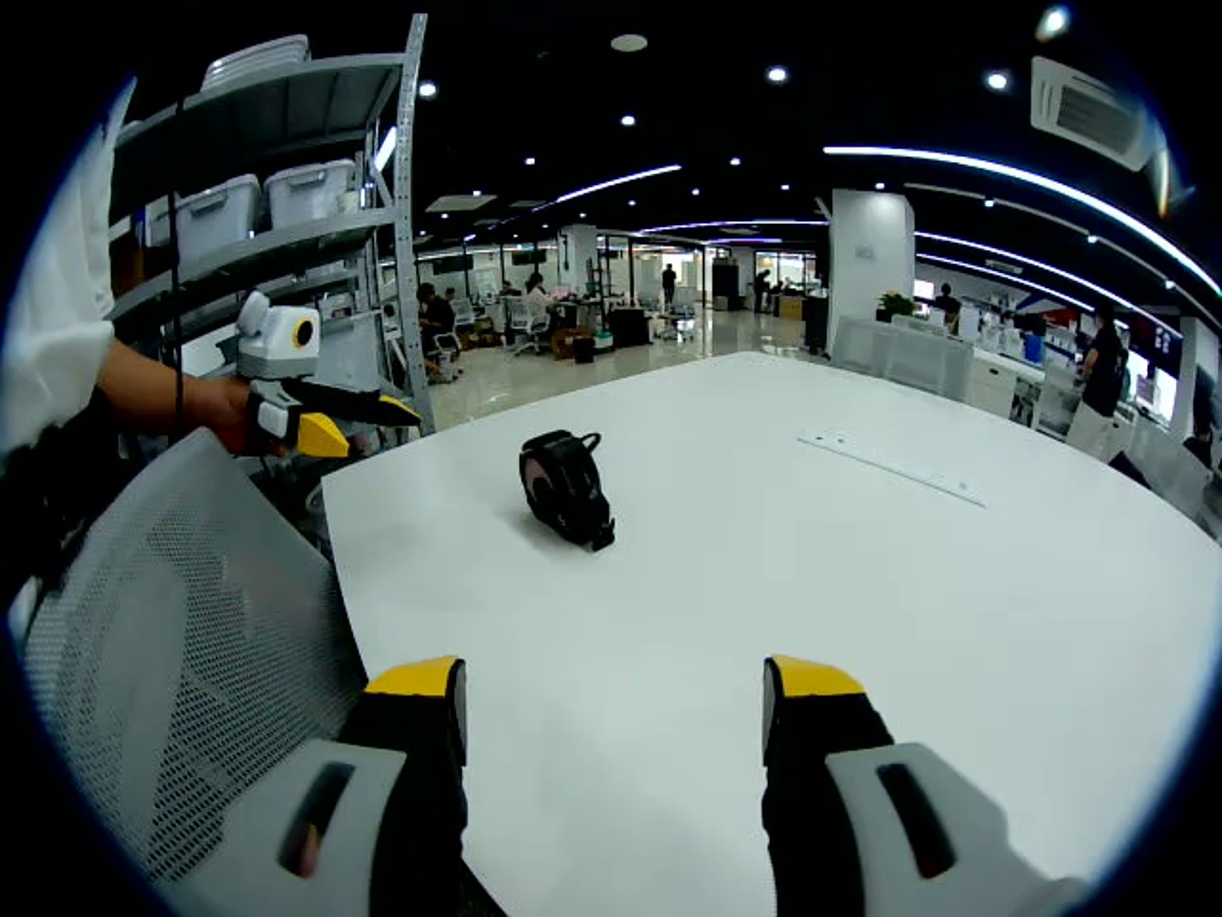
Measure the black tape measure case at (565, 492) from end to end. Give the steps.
Physical size ≈ 9.9 cm
Opposite edges: (556, 430), (573, 541)
Apparent size = √((573 − 556)² + (541 − 430)²) = 112 px
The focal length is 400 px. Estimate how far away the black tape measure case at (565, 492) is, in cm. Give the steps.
Distance from the camera = focal length × physical size / apparent size = 400 × 9.9 / 112 = 35.4 cm
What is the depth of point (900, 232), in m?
3.70
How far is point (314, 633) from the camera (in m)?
0.22
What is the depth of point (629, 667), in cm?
22.9
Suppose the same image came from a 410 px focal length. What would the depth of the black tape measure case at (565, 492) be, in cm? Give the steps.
Distance from the camera = focal length × physical size / apparent size = 410 × 9.9 / 112 = 36.2 cm
